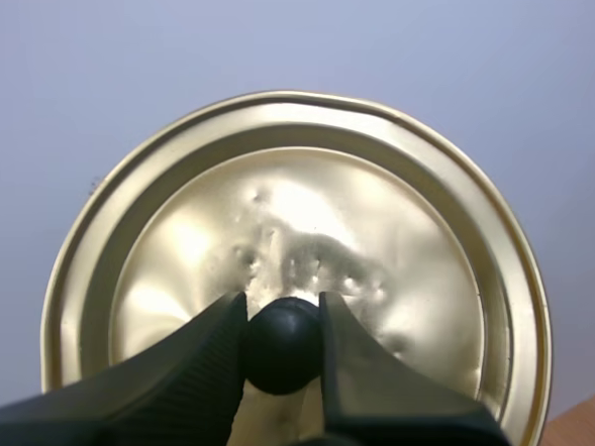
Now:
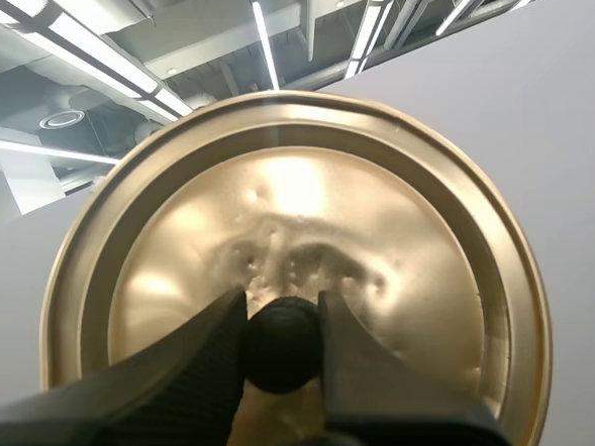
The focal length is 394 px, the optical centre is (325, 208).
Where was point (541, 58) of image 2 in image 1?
out of view
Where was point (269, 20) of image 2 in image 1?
out of view
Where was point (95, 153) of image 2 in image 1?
out of view
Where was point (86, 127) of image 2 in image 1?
out of view
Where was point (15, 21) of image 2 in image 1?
out of view
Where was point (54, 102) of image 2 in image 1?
out of view
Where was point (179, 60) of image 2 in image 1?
out of view
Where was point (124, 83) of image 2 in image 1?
out of view
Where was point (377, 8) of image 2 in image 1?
out of view
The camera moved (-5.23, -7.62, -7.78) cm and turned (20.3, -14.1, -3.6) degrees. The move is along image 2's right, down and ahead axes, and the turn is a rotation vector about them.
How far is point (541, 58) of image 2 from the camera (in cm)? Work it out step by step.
In image 1: out of view, so can't triangulate
Estimated depth ≈ 46.2 cm
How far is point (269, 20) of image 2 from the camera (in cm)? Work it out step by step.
In image 1: out of view, so can't triangulate
Estimated depth ≈ 271.1 cm
